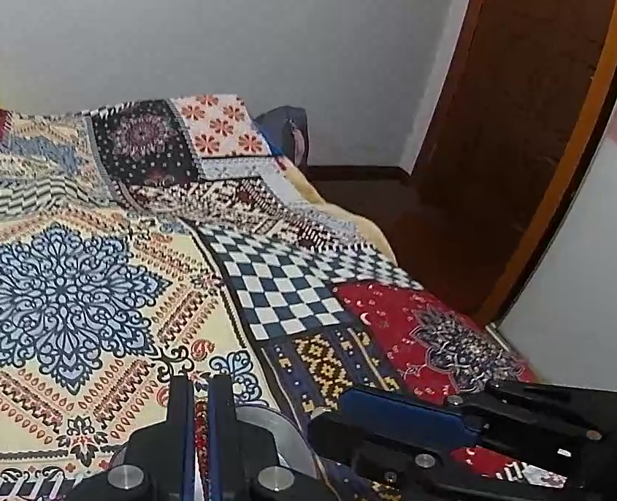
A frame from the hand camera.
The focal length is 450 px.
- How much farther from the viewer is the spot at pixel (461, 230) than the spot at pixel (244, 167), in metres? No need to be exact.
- 1.3 meters
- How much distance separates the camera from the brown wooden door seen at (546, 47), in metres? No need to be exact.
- 1.5 meters
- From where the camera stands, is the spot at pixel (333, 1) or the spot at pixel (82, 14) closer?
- The spot at pixel (82, 14)
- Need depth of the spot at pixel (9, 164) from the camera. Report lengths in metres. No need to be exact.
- 0.4 meters
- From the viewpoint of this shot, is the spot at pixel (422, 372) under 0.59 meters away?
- Yes
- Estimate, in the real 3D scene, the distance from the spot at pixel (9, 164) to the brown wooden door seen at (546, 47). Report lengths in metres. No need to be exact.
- 1.9 meters
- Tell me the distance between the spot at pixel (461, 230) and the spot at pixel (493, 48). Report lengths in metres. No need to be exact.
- 0.8 meters
